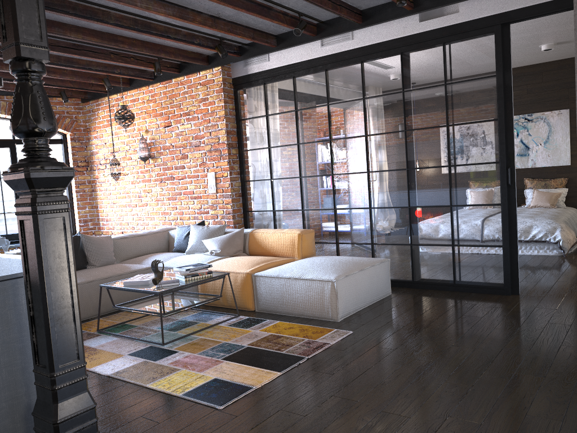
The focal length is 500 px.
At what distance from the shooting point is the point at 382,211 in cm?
513

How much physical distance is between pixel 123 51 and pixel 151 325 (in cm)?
309

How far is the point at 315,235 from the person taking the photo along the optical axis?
222 inches

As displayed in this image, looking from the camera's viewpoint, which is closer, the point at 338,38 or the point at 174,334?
the point at 174,334

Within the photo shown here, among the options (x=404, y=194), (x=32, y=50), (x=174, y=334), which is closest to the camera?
(x=32, y=50)

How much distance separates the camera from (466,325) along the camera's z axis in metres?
3.69

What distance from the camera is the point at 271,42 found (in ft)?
17.4

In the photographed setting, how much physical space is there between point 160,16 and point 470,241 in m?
3.52

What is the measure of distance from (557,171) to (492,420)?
6.72 metres

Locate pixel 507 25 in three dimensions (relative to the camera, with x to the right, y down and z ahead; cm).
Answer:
(188, -167, 429)

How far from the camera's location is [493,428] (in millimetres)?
2217

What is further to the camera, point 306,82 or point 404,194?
point 306,82

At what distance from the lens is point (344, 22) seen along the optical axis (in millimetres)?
4888

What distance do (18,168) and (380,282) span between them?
3.38m

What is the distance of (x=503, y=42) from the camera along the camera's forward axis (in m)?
4.32

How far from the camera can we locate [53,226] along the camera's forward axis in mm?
1955

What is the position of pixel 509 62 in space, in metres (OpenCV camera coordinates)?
(1.91, -1.36, 4.31)

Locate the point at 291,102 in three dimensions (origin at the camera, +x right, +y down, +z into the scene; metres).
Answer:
(0.04, -1.32, 5.66)

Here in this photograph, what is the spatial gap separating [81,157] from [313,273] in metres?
5.07

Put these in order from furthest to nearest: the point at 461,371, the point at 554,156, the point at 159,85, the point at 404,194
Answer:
the point at 554,156, the point at 159,85, the point at 404,194, the point at 461,371

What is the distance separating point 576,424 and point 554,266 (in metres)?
3.81

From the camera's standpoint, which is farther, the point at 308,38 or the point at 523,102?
the point at 523,102

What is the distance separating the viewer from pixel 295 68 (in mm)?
5548
